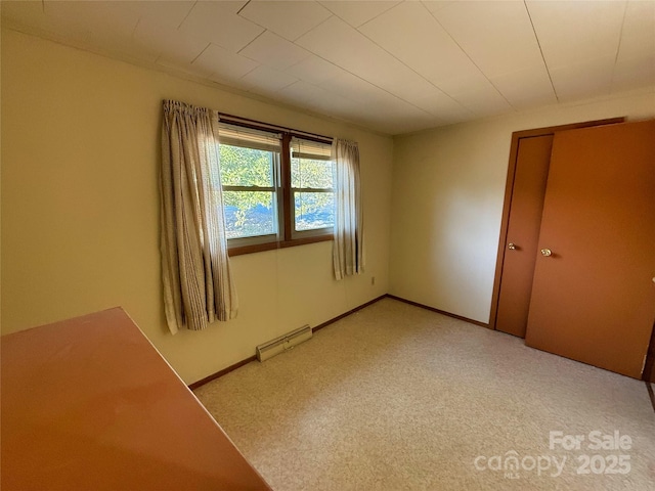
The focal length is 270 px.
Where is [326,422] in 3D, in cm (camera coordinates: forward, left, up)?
(175, 0, -115)

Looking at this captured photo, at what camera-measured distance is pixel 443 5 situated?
1.14 metres

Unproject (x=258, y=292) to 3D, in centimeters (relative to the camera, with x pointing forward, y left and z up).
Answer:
(237, 61, -41)

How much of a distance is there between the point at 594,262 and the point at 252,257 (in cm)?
286

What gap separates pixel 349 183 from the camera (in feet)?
9.66

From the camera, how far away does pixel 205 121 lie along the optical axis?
186 cm

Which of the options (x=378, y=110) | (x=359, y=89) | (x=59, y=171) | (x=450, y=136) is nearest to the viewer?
(x=59, y=171)

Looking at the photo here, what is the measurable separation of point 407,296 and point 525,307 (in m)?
1.34

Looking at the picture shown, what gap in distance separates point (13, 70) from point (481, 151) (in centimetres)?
351

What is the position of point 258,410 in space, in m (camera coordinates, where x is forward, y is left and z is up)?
(1.85, 0.47, -1.13)

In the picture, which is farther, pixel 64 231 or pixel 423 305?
pixel 423 305

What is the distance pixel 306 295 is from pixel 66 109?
7.17 feet

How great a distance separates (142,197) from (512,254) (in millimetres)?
3285

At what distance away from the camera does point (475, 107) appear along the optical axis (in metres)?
2.46

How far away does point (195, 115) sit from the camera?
1.81 m

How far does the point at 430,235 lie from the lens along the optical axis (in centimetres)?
340

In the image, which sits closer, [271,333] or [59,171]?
[59,171]

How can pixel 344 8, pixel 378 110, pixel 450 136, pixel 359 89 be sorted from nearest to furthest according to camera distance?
pixel 344 8 → pixel 359 89 → pixel 378 110 → pixel 450 136

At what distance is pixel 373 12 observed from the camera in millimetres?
1175

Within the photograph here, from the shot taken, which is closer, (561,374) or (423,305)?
(561,374)

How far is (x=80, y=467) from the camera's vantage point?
478 millimetres

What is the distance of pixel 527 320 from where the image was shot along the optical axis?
8.73 feet

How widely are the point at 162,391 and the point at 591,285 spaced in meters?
3.09
